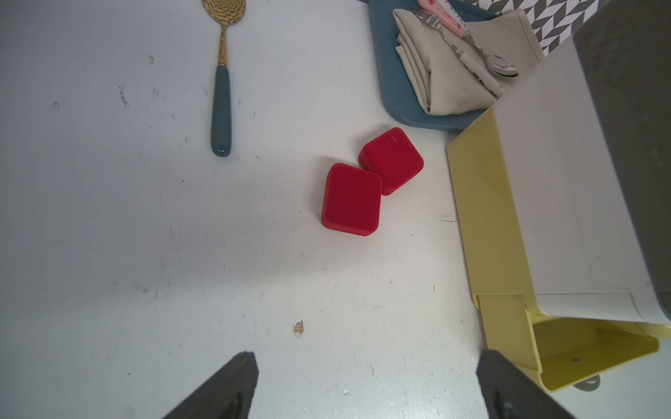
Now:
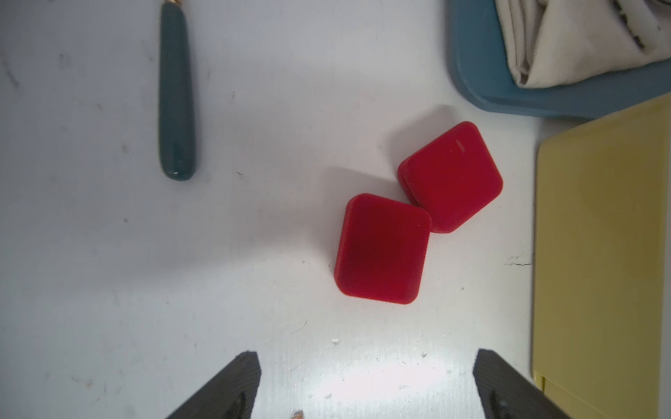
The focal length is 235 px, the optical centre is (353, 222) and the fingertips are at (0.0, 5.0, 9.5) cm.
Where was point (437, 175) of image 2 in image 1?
[382, 155]
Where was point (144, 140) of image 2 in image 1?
[199, 135]
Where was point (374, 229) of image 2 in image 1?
[346, 184]
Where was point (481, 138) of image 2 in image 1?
[406, 136]
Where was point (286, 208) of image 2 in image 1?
[287, 178]
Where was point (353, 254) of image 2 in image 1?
[333, 200]
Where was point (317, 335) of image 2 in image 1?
[311, 263]
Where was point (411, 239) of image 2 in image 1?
[370, 191]
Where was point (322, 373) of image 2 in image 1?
[315, 292]
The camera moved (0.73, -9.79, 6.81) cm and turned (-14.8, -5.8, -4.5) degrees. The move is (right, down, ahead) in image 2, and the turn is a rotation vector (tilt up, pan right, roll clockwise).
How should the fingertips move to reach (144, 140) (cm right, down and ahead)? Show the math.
Match in image 1: (199, 135)
Lens distortion: small
Without the rotation = (199, 135) rotated by (14.8, 5.8, 4.5) degrees = (222, 53)
Shift in y = 53 - 140 = -87 px
Pixels from centre = 53 - 222 = -169 px
Depth = (focal length · move down - pixels from centre · move ahead) / shift = (235 · (-9.79) - (-169) · 6.81) / (-87) = (-2300.65 - (-1150.89)) / (-87) = -1149.76 / (-87) = 13.2 cm
Right of the camera ≈ -11.8 cm
Down from the camera ≈ -4.3 cm
From the fingertips = (right, down, depth) - fingertips = (-11.8, -4.3, 13.2) - (0.0, 5.0, 9.5) = (-11.8, -9.3, 3.7) cm
Is that point where the fingertips would close? no
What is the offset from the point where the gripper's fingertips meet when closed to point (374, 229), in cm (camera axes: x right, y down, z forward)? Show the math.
Match in image 1: (346, 184)
Lens distortion: small
Without the rotation = (346, 184) rotated by (14.8, 5.8, 4.5) degrees = (376, 118)
Shift in y = 118 - 229 = -111 px
Pixels from centre = 118 - 222 = -104 px
Depth = (focal length · move down - pixels from centre · move ahead) / shift = (235 · (-9.79) - (-104) · 6.81) / (-111) = (-2300.65 - (-708.24)) / (-111) = -1592.41 / (-111) = 14.3 cm
Right of the camera = (x - centre x) · depth / focal length = (374 - 353) · 14.3 / 235 = 1.3 cm
Down from the camera = (y - centre y) · depth / focal length = (229 - 222) · 14.3 / 235 = 0.4 cm
From the fingertips = (right, down, depth) - fingertips = (1.3, 0.4, 14.3) - (0.0, 5.0, 9.5) = (1.3, -4.6, 4.8) cm
Is that point where the fingertips would close? no
